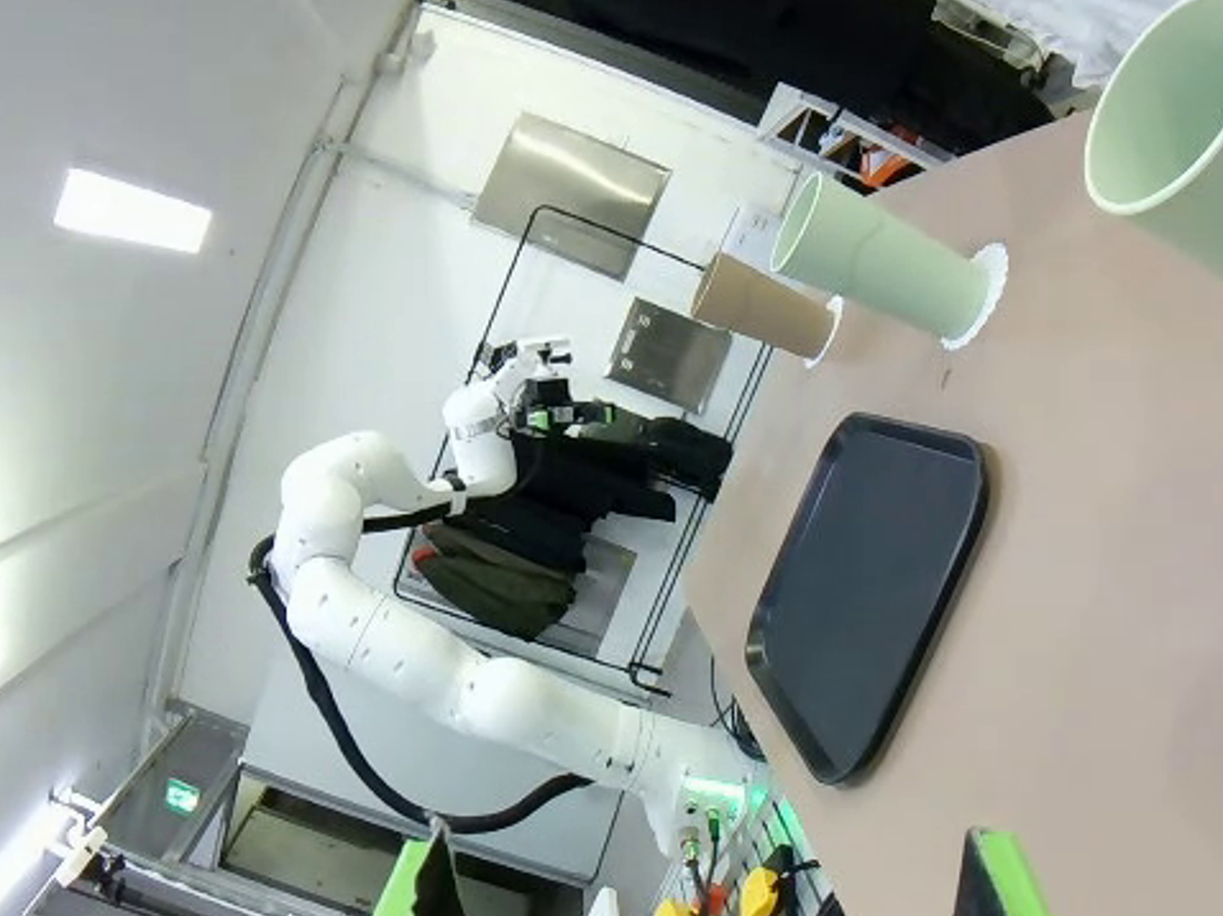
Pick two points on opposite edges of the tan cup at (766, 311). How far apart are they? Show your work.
Real size ≈ 16.1 cm
Edge pixels: (701, 282), (827, 338)
Size in pixels = √((827 − 701)² + (338 − 282)²) = 138 px
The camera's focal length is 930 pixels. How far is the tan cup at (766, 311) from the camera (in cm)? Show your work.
Depth = focal length × real size ÷ size in pixels = 930 × 16.1 ÷ 138 = 108.5 cm
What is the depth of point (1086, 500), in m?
0.48
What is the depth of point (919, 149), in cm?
302.3
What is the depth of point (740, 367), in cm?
445.3
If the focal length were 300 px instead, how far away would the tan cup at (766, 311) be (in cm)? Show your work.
Depth = focal length × real size ÷ size in pixels = 300 × 16.1 ÷ 138 = 35.0 cm
